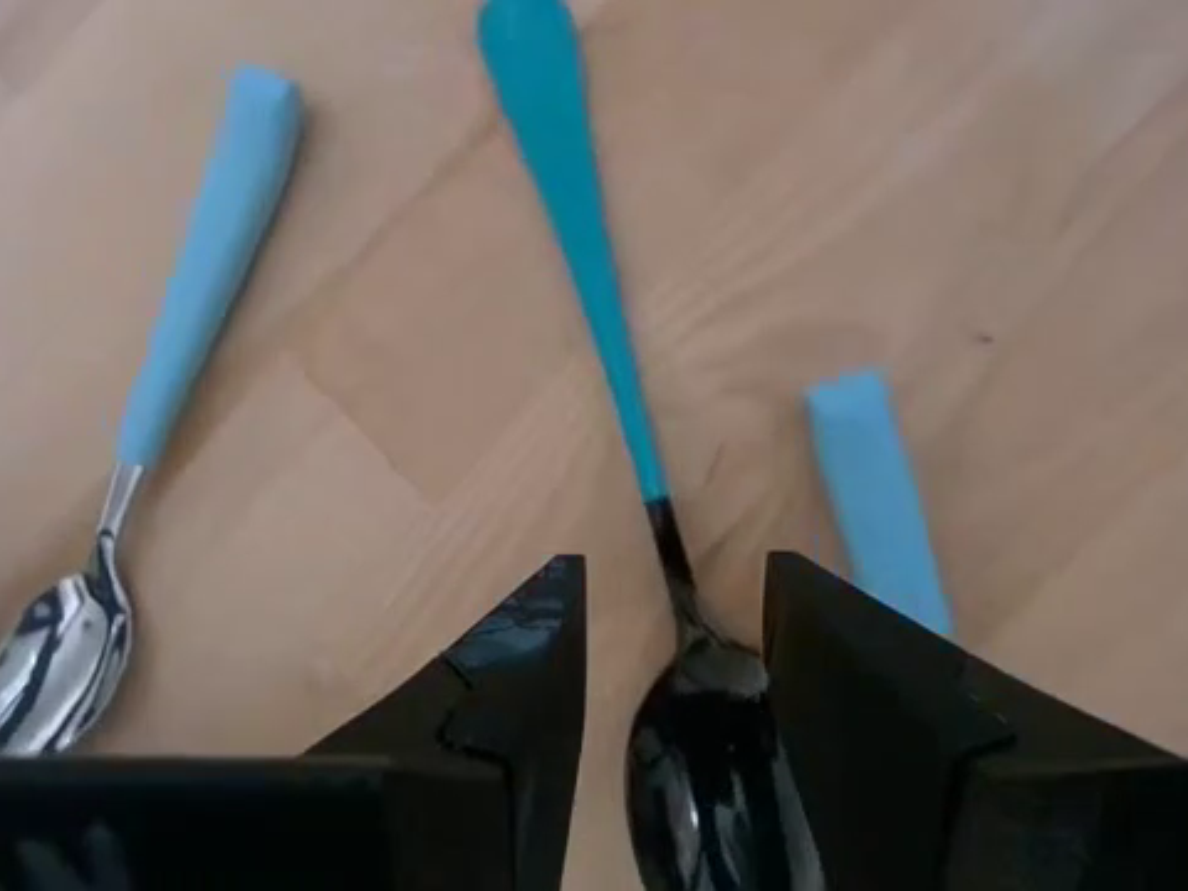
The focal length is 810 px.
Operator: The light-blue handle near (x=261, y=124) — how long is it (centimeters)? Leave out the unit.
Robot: 9.1
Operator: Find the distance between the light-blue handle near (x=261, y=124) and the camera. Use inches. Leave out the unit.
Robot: 6.8
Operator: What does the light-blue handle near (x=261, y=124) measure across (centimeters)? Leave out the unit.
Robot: 1.5
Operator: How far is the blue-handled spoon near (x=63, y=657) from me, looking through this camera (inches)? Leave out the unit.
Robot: 6.8
